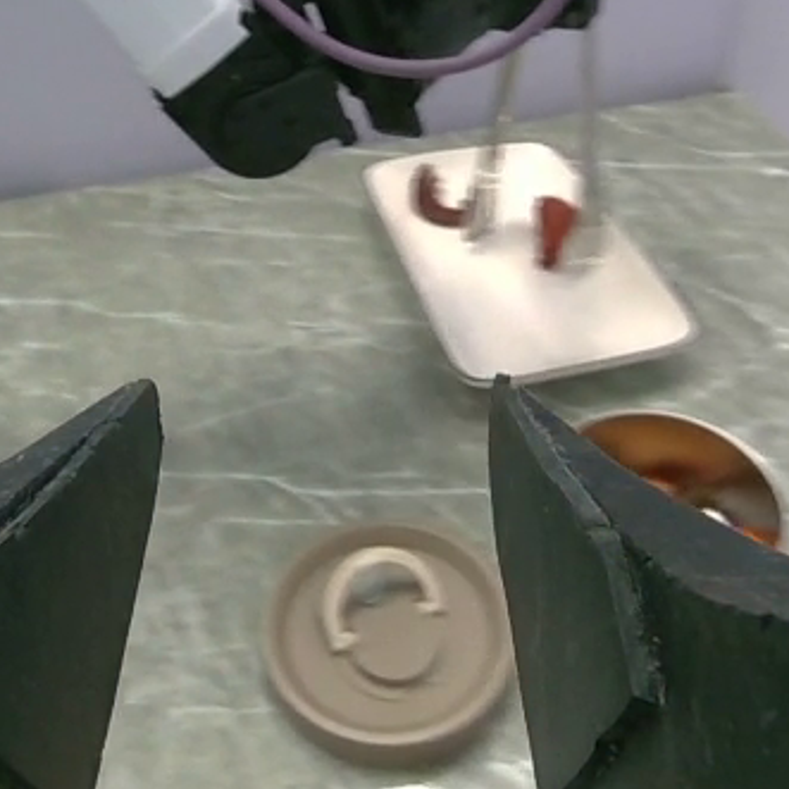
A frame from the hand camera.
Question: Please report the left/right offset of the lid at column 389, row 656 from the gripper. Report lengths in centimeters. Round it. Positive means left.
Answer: -2

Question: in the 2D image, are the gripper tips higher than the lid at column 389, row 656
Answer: yes

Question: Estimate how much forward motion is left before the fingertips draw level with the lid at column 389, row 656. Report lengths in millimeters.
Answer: 57

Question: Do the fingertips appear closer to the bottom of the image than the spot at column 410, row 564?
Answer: no

